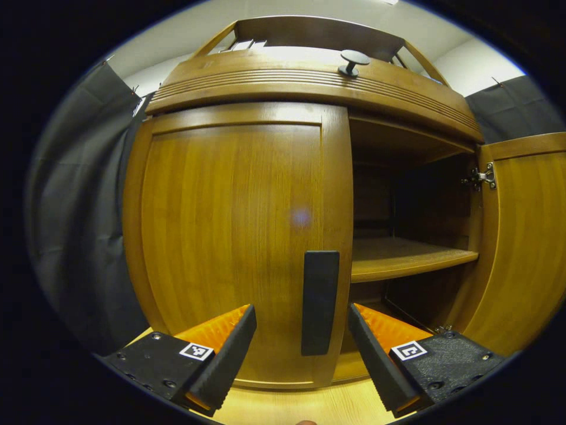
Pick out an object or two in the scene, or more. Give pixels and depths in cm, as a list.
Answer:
- shoe cabinet (234, 224): 17.4 cm

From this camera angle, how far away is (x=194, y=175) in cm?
17.1

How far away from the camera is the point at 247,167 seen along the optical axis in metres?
0.17

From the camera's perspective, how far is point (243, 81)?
166mm

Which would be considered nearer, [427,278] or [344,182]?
[344,182]

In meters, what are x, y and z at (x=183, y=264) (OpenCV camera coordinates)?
(-0.107, 0.061, 0.174)

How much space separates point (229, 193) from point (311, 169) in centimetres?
8.1

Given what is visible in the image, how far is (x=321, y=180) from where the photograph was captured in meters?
0.17

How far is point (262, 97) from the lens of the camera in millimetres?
169

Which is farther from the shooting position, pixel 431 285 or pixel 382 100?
pixel 431 285

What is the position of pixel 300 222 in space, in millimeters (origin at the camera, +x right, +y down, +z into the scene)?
(16, 11, 173)

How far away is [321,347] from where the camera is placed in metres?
0.16

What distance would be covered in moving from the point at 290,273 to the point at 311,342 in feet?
0.33

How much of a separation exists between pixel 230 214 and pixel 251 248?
0.04 meters

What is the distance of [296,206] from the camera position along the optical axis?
17.2 centimetres

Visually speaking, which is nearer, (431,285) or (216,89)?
(216,89)

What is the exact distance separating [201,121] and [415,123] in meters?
0.26

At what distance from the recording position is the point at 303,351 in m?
0.16
